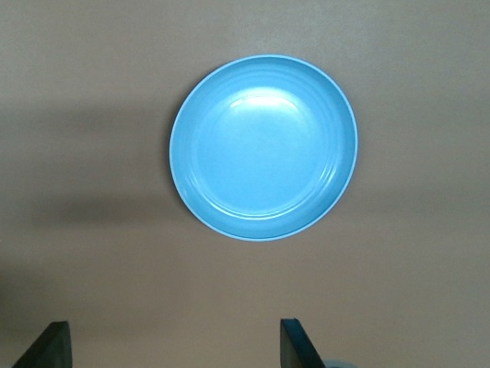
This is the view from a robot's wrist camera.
State the up/down offset of the blue plate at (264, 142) from the gripper's pointing line in the gripper frame. Round it.
Answer: 4 in up
The blue plate: left or right of the hand?
Answer: right
Is the blue plate still farther away than 5 in along the line the tool tip is pointing?
Answer: yes
